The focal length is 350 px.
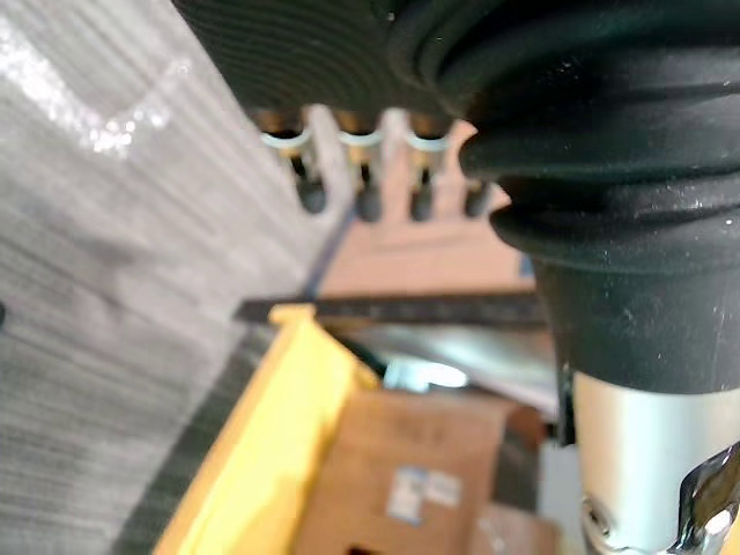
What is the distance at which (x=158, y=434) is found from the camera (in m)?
0.535

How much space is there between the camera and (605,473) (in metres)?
0.084

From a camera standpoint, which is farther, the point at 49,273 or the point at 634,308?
the point at 49,273

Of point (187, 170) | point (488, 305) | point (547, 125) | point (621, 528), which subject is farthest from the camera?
point (187, 170)

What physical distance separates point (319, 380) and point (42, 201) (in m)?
0.434

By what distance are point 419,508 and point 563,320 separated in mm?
454

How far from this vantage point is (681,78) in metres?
0.047

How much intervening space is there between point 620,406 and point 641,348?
0.014 m

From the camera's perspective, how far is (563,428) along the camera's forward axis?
91mm

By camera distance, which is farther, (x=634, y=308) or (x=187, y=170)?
(x=187, y=170)

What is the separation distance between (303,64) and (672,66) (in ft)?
0.212

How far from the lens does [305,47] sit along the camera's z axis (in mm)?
70

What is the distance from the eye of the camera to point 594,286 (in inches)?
2.48

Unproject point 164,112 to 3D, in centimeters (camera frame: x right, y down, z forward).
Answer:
(-34.5, -27.8, 56.2)

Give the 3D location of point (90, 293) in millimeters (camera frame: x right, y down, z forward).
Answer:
(-400, 8, 484)

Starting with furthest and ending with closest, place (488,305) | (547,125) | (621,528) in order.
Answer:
(488,305)
(621,528)
(547,125)

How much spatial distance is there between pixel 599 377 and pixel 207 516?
1.572 ft

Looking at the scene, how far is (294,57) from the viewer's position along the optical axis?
0.073 m

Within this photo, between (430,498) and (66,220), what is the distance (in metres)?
0.597

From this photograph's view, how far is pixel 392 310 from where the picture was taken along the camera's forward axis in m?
0.452

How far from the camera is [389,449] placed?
1.628ft

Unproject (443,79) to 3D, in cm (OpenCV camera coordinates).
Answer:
(1.1, -3.7, 6.2)

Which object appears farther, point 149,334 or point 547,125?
point 149,334
